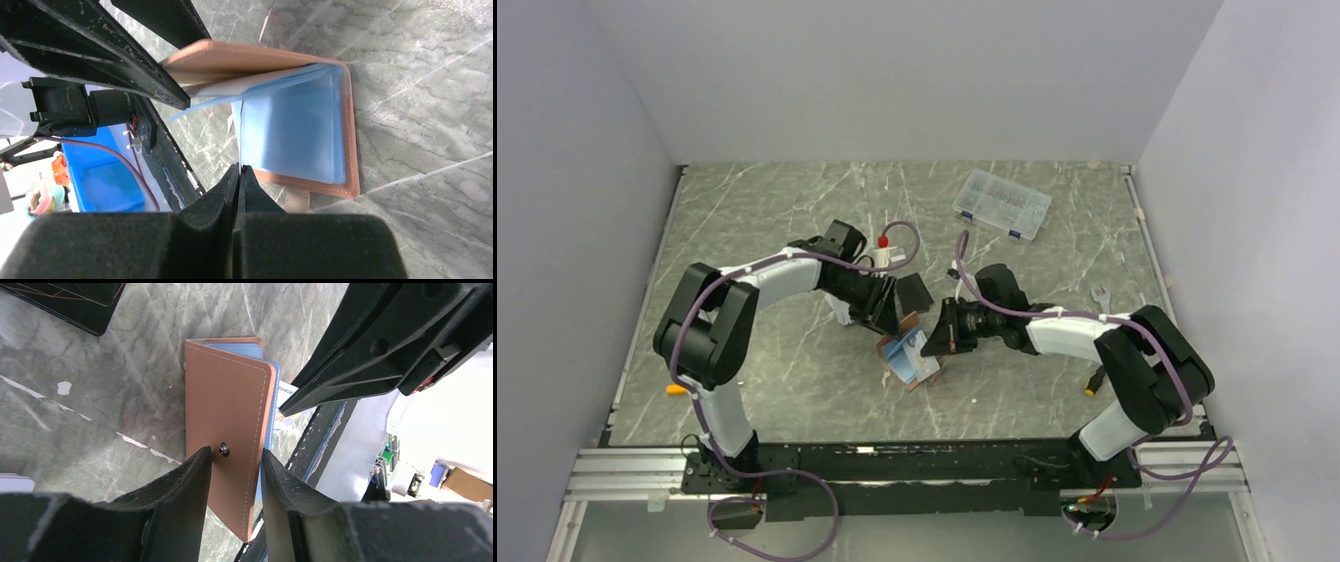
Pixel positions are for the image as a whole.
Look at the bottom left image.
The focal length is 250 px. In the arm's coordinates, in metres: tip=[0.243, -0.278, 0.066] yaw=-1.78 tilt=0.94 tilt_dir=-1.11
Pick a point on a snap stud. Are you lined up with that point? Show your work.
Snap stud: pixel (223, 450)
Spot straight below the gripper: (229, 451)
Gap right in the picture ≈ -0.005 m
Gap up in the picture ≈ 0.002 m
Picture right, in the arm's axes = (cos(yaw), sin(yaw)) = (cos(-1.78), sin(-1.78)) = (-0.208, -0.978)
Picture up, in the arm's axes = (-sin(yaw), cos(yaw)) = (0.978, -0.208)
Move = gap right * picture right + gap up * picture up = -0.005 * (-0.208, -0.978) + 0.002 * (0.978, -0.208) = (0.003, 0.004) m
Target = tip + move = (0.243, -0.278) + (0.003, 0.004) = (0.246, -0.274) m
Distance to move = sqrt(0.003^2 + 0.004^2) = 0.005 m
Lined up (within 0.02 m)? 0.005 < 0.02, so yes
